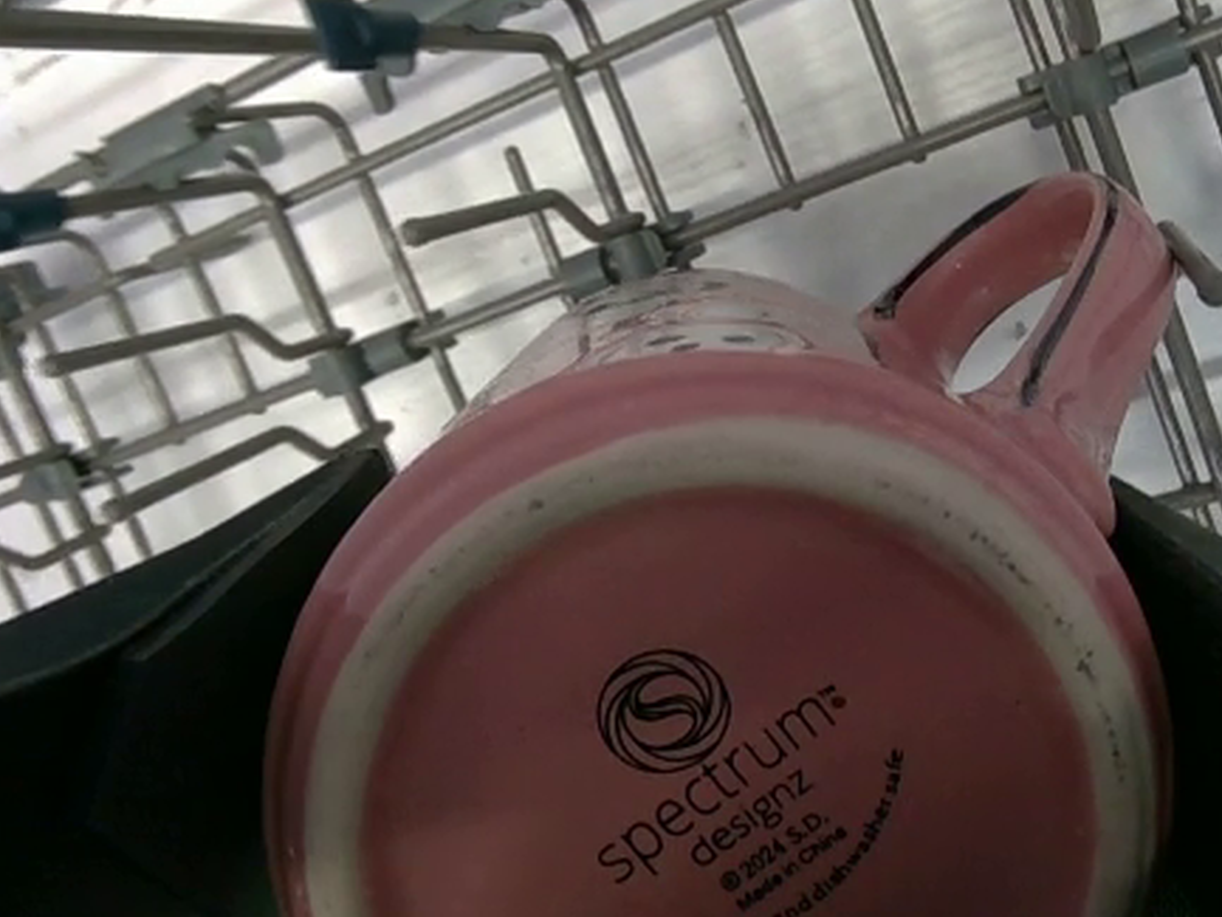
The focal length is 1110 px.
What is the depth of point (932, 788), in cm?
10.1
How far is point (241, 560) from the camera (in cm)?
11.5
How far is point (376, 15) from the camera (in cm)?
17.6
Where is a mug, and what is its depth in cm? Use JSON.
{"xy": [735, 661], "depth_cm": 10.0}
